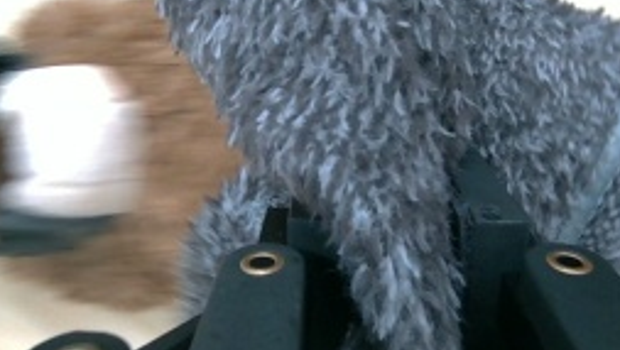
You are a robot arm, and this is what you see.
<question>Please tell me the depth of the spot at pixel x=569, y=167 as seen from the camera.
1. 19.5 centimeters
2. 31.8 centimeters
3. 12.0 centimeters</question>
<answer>3.</answer>
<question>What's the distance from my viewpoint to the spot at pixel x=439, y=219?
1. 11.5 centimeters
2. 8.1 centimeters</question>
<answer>2.</answer>
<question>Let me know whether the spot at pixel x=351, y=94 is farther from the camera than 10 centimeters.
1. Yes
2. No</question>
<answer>2.</answer>
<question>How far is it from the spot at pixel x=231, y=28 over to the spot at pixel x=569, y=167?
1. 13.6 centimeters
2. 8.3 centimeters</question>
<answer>2.</answer>
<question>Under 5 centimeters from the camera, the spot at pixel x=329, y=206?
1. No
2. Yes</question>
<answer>1.</answer>
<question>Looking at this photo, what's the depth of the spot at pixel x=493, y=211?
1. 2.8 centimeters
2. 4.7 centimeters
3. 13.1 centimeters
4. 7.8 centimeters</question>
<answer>4.</answer>
